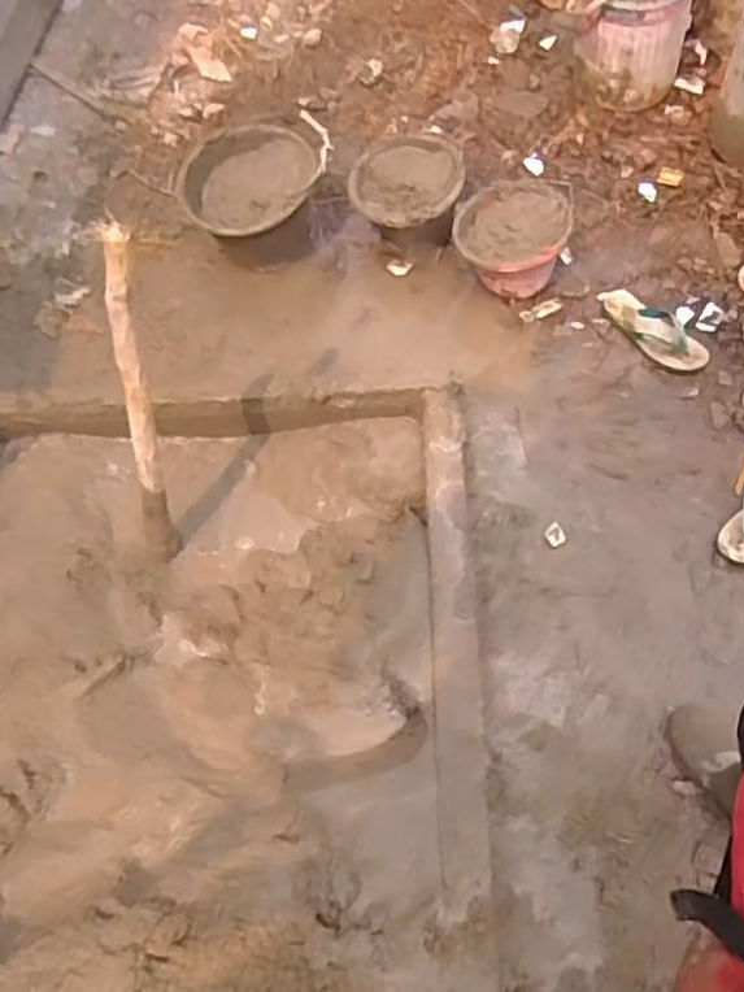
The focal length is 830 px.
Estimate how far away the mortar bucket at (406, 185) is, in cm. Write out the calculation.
Edges: (347, 186), (464, 186)
True size ≈ 26.0 cm
Size in pixels = 464 − 347 = 117 px
Distance from the camera = focal length × true size ÷ size in pixels = 830 × 26.0 ÷ 117 = 184.4 cm
